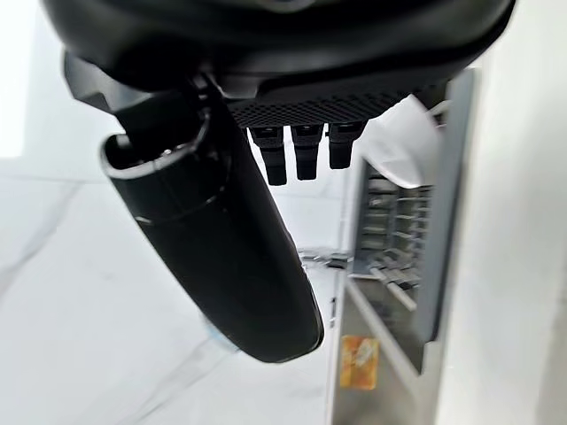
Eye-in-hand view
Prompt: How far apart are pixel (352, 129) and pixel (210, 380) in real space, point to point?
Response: Roughly 0.790 metres.

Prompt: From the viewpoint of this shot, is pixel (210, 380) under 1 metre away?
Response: Yes.

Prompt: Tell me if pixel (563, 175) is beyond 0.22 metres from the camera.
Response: No.

